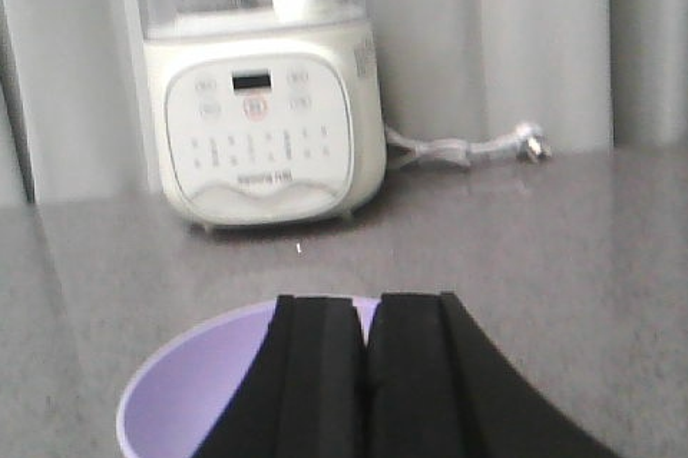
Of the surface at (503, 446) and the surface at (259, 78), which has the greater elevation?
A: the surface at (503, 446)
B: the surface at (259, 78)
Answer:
A: the surface at (503, 446)
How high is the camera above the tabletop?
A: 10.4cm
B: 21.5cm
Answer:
B: 21.5cm
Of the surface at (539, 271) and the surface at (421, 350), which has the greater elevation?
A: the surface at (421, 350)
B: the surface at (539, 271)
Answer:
A: the surface at (421, 350)
